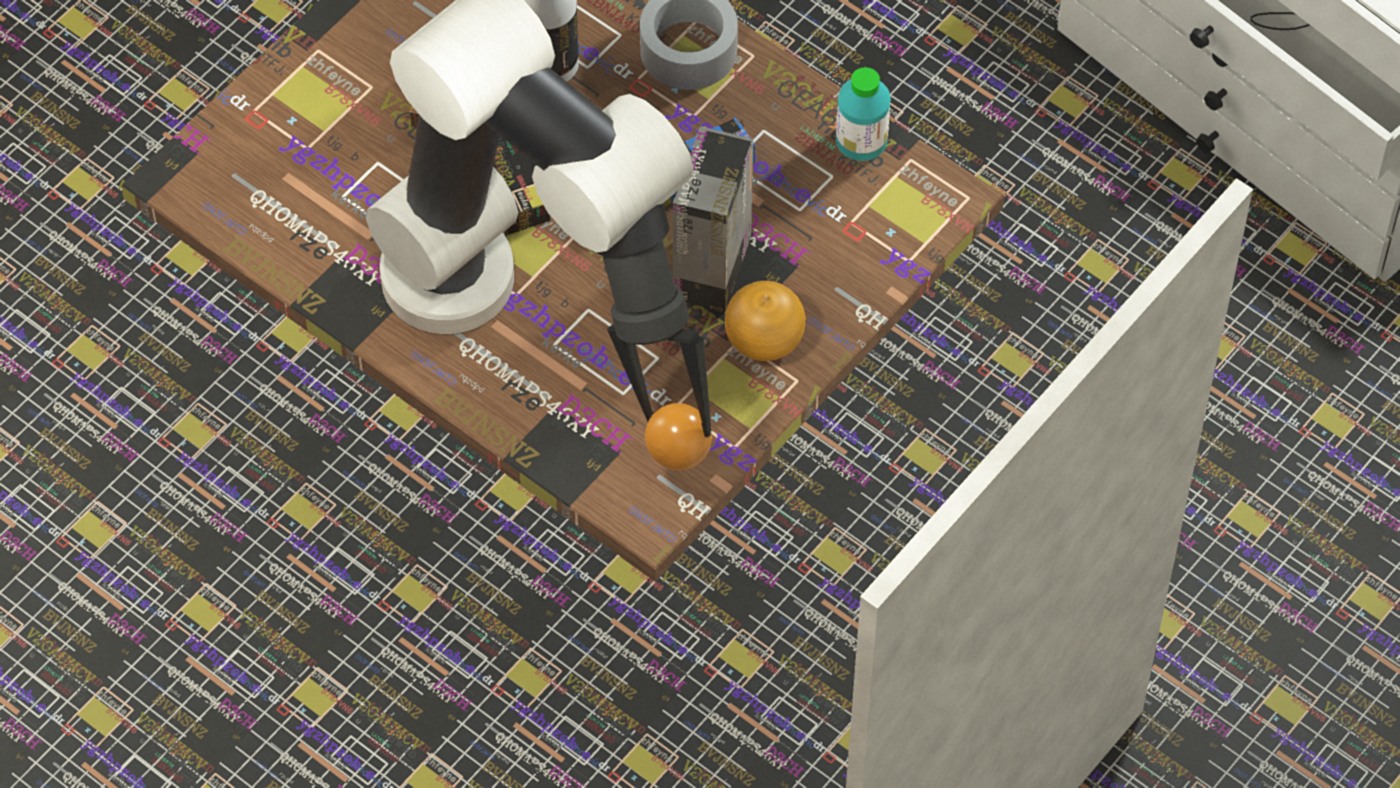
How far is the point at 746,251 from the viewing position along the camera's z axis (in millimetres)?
4373

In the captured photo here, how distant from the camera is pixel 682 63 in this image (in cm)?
444.0

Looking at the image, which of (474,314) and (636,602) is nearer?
(474,314)

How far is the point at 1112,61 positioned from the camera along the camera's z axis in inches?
218.96

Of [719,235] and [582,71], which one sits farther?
[582,71]

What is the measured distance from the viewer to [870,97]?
4357 mm

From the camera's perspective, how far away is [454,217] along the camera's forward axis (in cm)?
416.1

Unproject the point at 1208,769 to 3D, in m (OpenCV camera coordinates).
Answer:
(0.624, 0.461, 5.052)

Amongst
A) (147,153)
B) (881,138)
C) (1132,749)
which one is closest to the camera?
(881,138)

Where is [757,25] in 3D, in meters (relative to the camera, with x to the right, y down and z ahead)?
(0.079, -0.504, 5.630)

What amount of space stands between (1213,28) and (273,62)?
4.333 feet

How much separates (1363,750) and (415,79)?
174.8 cm

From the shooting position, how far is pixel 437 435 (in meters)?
5.29

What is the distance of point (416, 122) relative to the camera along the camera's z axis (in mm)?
4447

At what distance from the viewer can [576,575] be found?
5.19 meters

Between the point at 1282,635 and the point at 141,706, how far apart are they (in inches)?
55.99

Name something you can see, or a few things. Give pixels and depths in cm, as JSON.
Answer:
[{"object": "bottle", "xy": [863, 116], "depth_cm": 436.5}]

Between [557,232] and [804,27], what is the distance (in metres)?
1.32
